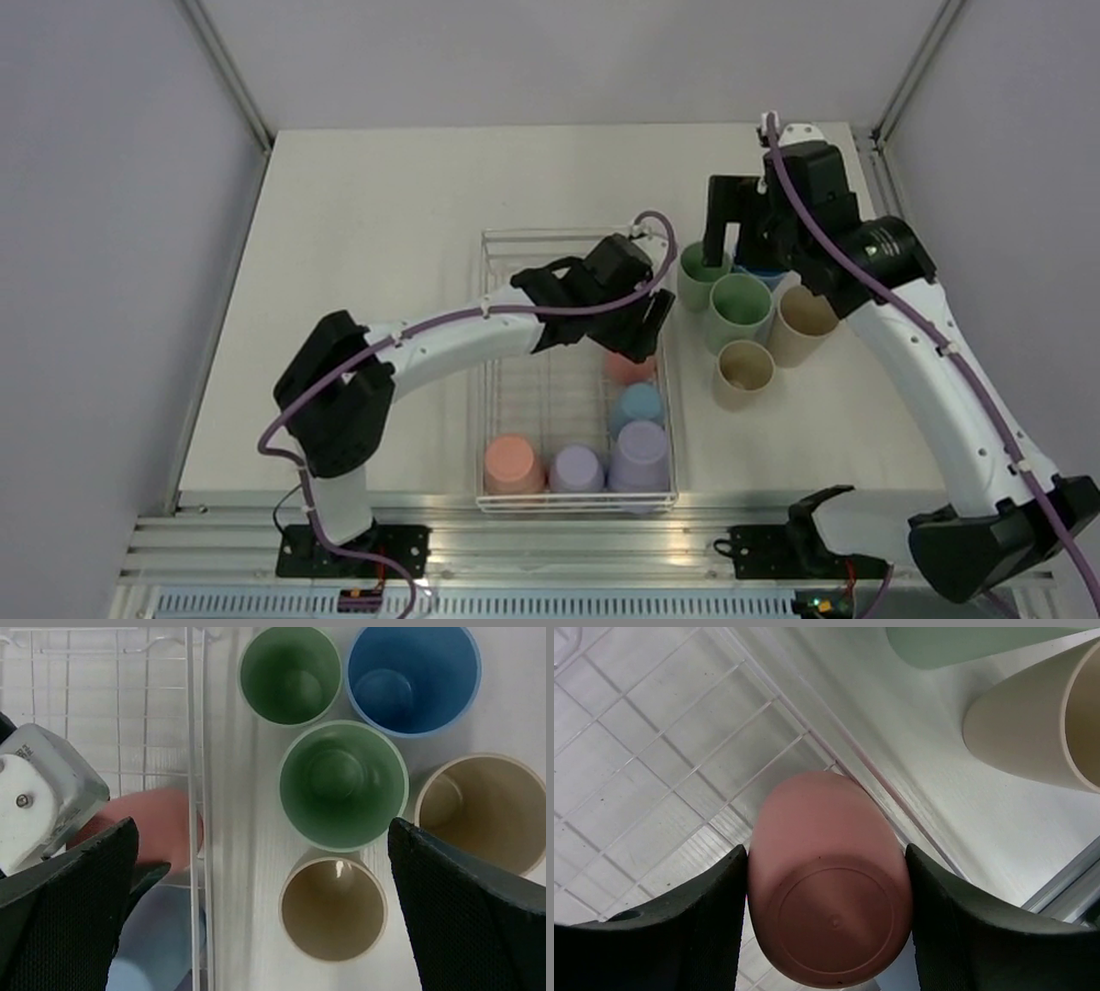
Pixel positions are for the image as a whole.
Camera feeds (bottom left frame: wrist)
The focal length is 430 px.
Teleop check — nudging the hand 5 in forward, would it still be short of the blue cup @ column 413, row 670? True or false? True.
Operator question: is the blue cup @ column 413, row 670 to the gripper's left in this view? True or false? False.
